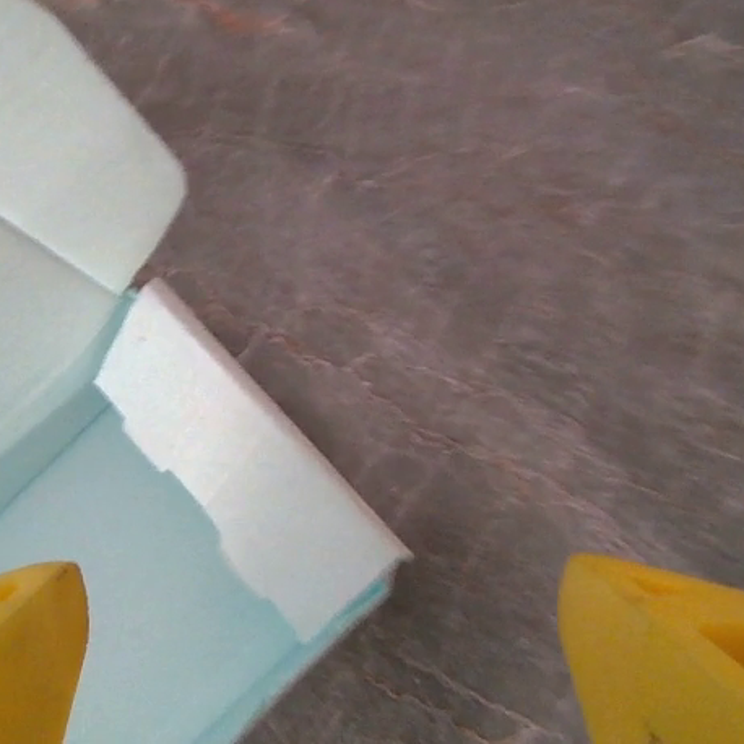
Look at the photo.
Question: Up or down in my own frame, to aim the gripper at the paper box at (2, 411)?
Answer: Down

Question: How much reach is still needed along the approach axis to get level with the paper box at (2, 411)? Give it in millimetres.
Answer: 82 millimetres

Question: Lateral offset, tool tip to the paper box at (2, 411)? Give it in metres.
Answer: Left: 0.088 metres

